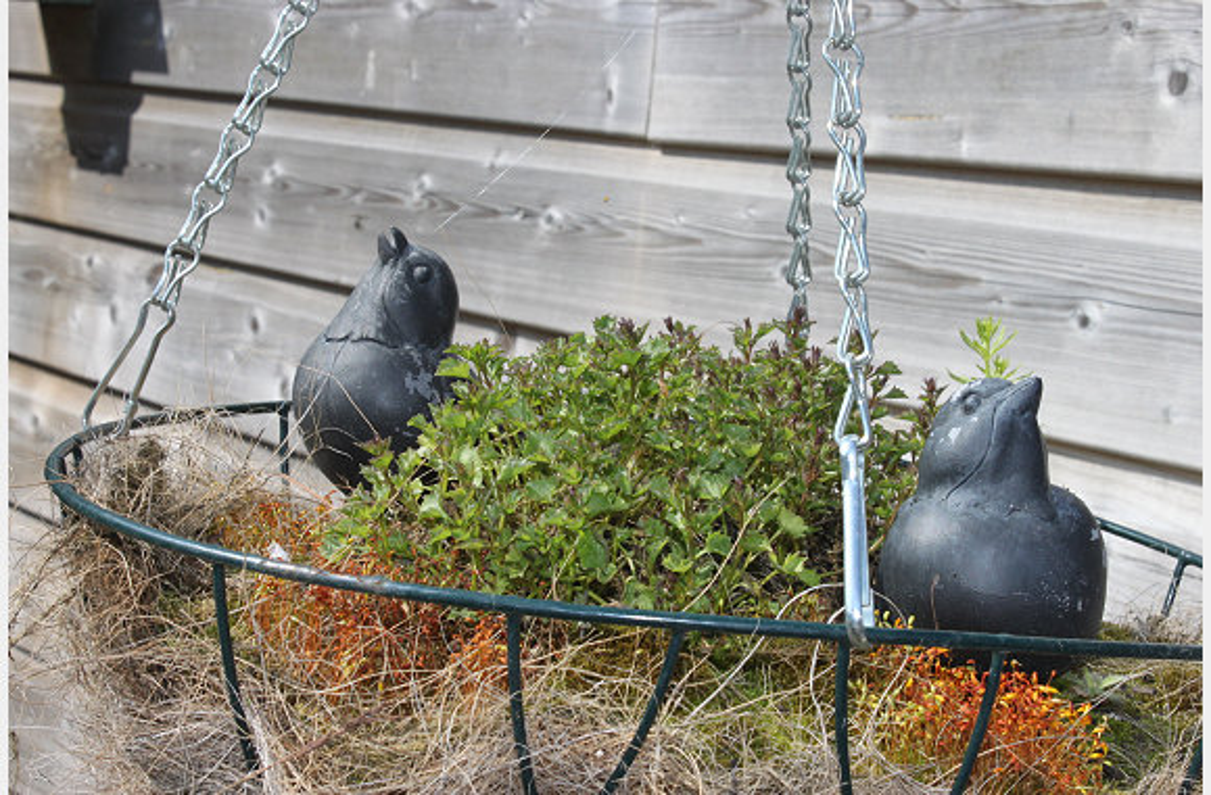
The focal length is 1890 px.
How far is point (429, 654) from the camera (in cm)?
65.3
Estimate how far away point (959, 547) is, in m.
0.631
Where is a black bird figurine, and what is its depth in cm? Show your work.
Position in the image: (994, 526)
Edges: (963, 389), (1026, 666)
Size in the image = sqrt((1026 - 963)^2 + (666 - 389)^2) = 284 px
Actual size ≈ 9.6 cm
Depth = focal length * actual size / size in the image = 1890 * 9.6 / 284 = 63.9 cm
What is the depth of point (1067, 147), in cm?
91.2
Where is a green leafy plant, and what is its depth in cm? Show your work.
Position in the image: (629, 472)
Edges: (345, 506), (917, 447)
Size in the image = sqrt((917 - 345)^2 + (506 - 447)^2) = 575 px
Actual size ≈ 20.9 cm
Depth = focal length * actual size / size in the image = 1890 * 20.9 / 575 = 68.7 cm
